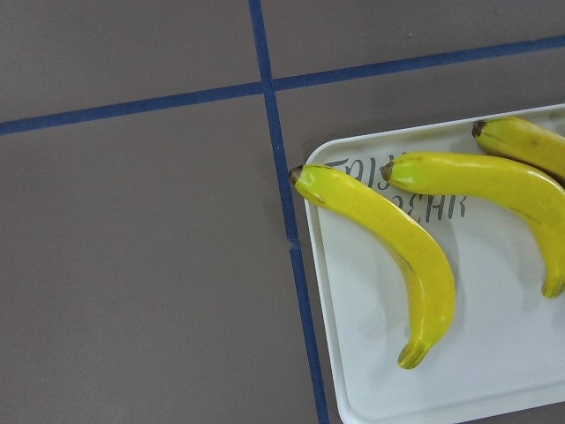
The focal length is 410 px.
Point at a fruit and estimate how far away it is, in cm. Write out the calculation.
Pixel: (510, 137)
Edge pixels: (516, 159), (530, 123)
Size in the image = √((530 - 516)² + (159 - 123)²) = 39 px
Real size ≈ 3.1 cm
Depth = focal length · real size / size in the image = 410 · 3.1 / 39 = 32.6 cm
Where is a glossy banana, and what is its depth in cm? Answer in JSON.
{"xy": [328, 187], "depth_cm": 32.1}
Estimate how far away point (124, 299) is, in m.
0.356
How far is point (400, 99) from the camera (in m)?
0.356
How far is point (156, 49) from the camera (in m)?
0.339
